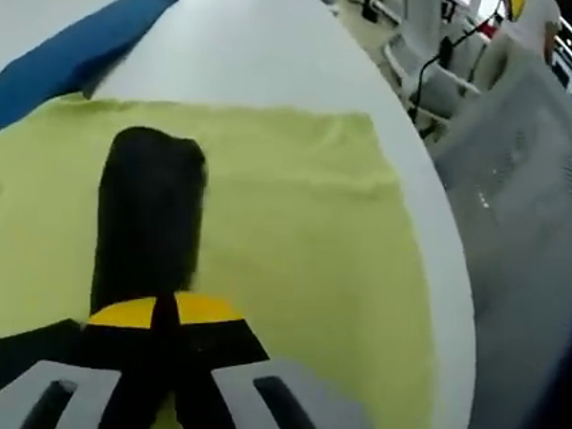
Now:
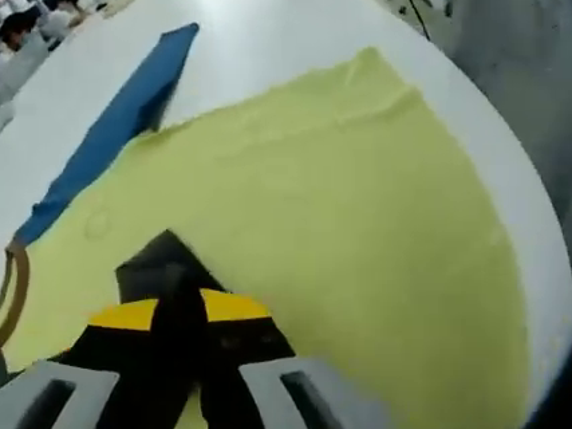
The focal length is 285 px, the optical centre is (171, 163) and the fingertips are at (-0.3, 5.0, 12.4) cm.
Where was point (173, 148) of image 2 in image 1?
[101, 128]
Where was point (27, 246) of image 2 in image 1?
out of view
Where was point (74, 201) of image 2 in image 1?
out of view
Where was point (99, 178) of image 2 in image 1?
[2, 131]
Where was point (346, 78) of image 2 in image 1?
[327, 134]
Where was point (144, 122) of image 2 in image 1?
[76, 82]
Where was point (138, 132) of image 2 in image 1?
[66, 91]
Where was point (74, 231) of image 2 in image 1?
out of view
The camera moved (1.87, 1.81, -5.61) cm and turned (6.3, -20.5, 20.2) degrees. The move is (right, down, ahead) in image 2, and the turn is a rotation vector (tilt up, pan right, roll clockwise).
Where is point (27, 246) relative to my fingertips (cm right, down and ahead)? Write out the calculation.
Match in image 1: out of view, so can't triangulate
Estimated depth ≈ 27.5 cm
Right of the camera ≈ -15.8 cm
Down from the camera ≈ 9.0 cm
From the fingertips = (right, down, depth) - fingertips = (-15.8, 9.0, 27.5) - (-0.3, 5.0, 12.4) = (-15.5, 4.0, 15.1) cm
Between the fingers? no
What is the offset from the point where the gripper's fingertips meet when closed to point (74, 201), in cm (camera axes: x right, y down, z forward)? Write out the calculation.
Match in image 1: out of view, so can't triangulate
Estimated depth ≈ 28.5 cm
Right of the camera ≈ -10.2 cm
Down from the camera ≈ 4.0 cm
From the fingertips = (right, down, depth) - fingertips = (-10.2, 4.0, 28.5) - (-0.3, 5.0, 12.4) = (-9.9, -1.0, 16.1) cm
Between the fingers? no
